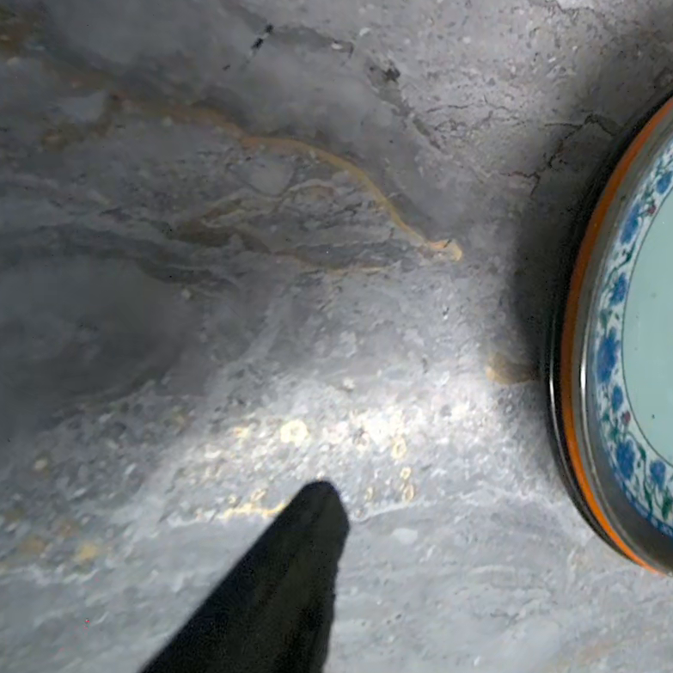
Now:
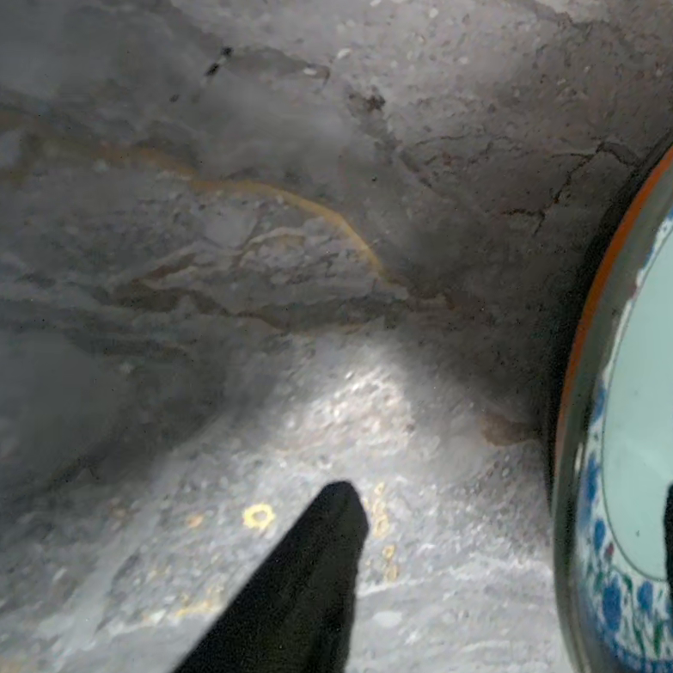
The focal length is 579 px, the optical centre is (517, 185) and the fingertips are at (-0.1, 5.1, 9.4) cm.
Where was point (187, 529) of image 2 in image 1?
[235, 439]
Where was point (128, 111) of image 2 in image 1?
[190, 76]
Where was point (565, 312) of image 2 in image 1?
[560, 264]
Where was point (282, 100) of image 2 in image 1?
[314, 71]
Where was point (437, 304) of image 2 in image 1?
[445, 253]
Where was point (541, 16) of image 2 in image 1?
[533, 2]
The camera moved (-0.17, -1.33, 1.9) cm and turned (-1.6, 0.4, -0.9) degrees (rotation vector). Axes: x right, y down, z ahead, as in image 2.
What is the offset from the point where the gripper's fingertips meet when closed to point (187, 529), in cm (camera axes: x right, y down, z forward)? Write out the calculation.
In image 1: (235, 439)
Lens distortion: small
Without the rotation = (235, 439) rotated by (1.6, -0.4, 0.9) degrees = (230, 416)
Parallax in y = 416 - 529 = -113 px
Pixels from centre = 416 - 185 = 231 px
Depth = (focal length * move down - pixels from centre * move ahead) / parallax = (579 * (-1.33) - 231 * 1.9) / (-113) = (-770.07 - 438.9) / (-113) = -1208.97 / (-113) = 10.7 cm
Right of the camera ~ -6.1 cm
Down from the camera ~ 6.0 cm
From the fingertips = (right, down, depth) - fingertips = (-6.1, 6.0, 10.7) - (-0.1, 5.1, 9.4) = (-6.0, 0.9, 1.3) cm
If I closed now, would that point be between the fingertips? no
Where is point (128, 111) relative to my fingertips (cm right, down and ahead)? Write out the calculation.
In image 1: (190, 76)
Lens distortion: small
Without the rotation = (190, 76) rotated by (1.6, -0.4, 0.9) degrees = (185, 53)
Parallax in y = 53 - 111 = -58 px
Pixels from centre = 53 - 185 = -132 px
Depth = (focal length * move down - pixels from centre * move ahead) / parallax = (579 * (-1.33) - (-132) * 1.9) / (-58) = (-770.07 - (-250.8)) / (-58) = -519.27 / (-58) = 9.0 cm
Right of the camera = (x - centre x) * depth / focal length = (128 - 517) * 9.0 / 579 = -6.0 cm
Down from the camera = (y - centre y) * depth / focal length = (111 - 185) * 9.0 / 579 = -1.2 cm
From the fingertips = (right, down, depth) - fingertips = (-6.0, -1.2, 9.0) - (-0.1, 5.1, 9.4) = (-5.9, -6.3, -0.4) cm
If I closed now, would that point be between the fingertips? no
